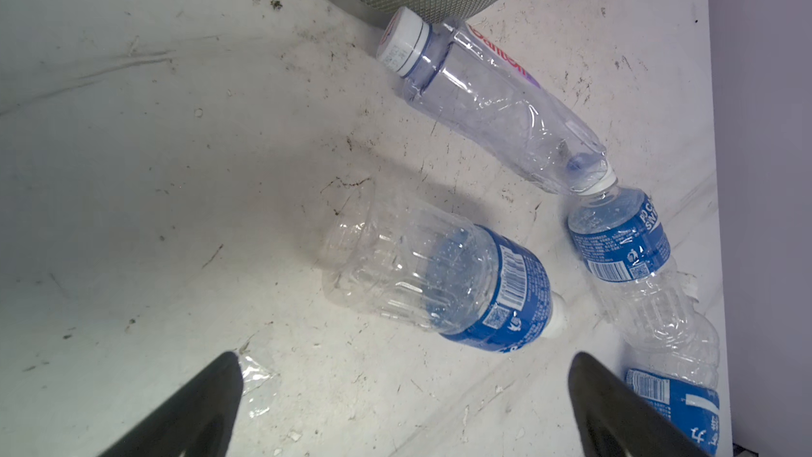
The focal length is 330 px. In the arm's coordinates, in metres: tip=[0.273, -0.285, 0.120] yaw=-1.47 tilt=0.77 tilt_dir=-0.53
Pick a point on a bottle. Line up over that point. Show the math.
Bottle: at (466, 84)
Spot straight below the gripper: (312, 307)
Gap right in the image ≈ 0.070 m
Gap up in the image ≈ 0.118 m
Image right, in the arm's axes = (cos(yaw), sin(yaw)) = (cos(-1.47), sin(-1.47)) = (0.101, -0.995)
Image up, in the arm's axes = (-sin(yaw), cos(yaw)) = (0.995, 0.101)
Move = gap right × image right + gap up × image up = 0.070 × (0.101, -0.995) + 0.118 × (0.995, 0.101) = (0.124, -0.058) m
New position = tip + move = (0.273, -0.285) + (0.124, -0.058) = (0.397, -0.343) m
Distance to move = √(0.124² + (-0.058)²) = 0.137 m
Lined up to begin with (within 0.02 m)? 0.137 ≥ 0.02, so no
